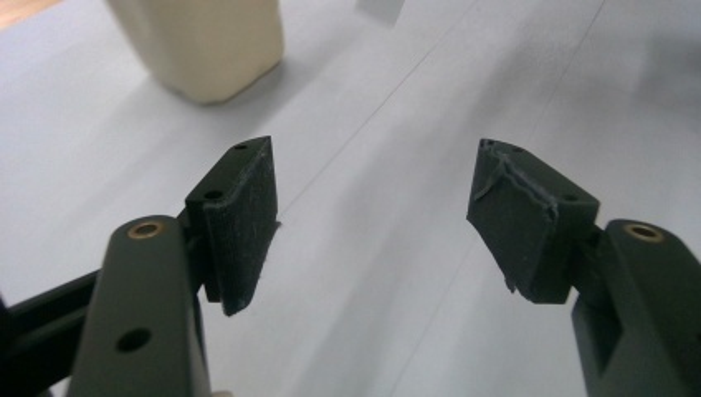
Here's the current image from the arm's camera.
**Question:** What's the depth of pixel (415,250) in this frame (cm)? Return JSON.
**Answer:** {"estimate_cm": 18.0}

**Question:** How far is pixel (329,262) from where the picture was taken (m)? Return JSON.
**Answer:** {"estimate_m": 0.177}

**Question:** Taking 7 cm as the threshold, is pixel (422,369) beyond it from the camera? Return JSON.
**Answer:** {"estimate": true}

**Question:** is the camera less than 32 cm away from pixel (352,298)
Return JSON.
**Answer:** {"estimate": true}

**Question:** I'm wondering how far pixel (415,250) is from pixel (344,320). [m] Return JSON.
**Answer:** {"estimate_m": 0.049}

